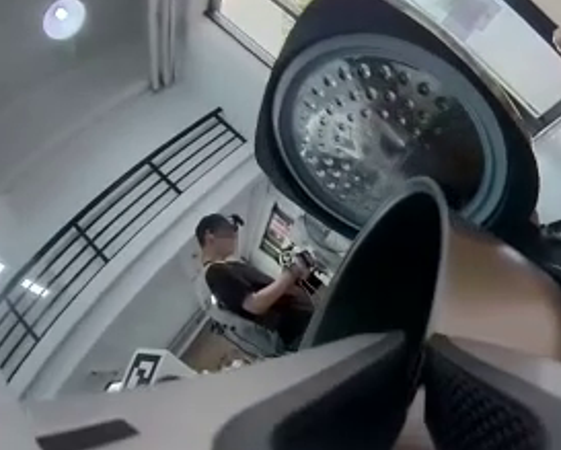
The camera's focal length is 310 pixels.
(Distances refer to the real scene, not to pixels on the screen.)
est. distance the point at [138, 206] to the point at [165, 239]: 0.641m
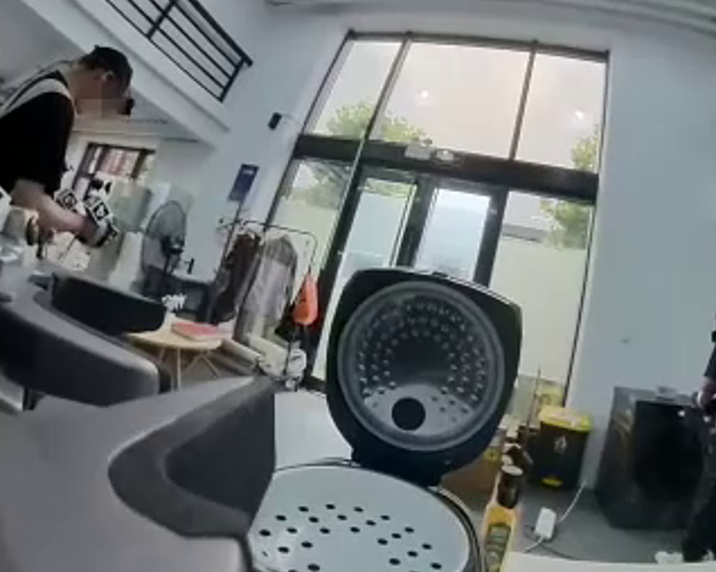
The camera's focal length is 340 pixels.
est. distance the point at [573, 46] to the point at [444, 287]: 4.145m
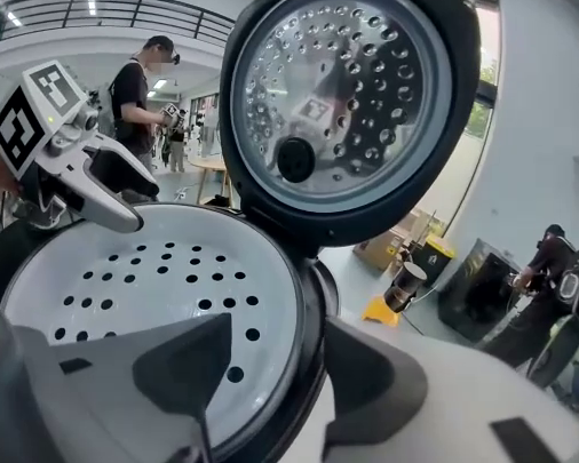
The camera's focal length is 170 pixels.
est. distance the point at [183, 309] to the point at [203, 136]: 5.243m
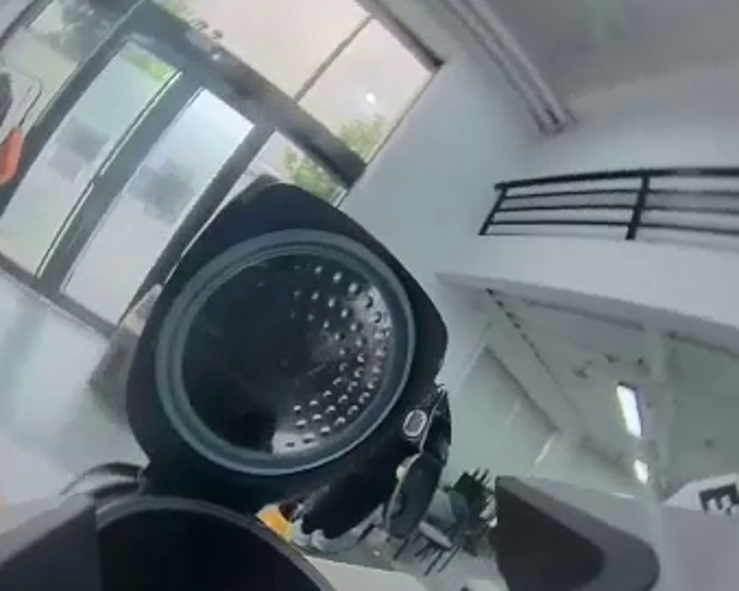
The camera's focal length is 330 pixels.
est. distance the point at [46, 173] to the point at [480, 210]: 4.160m
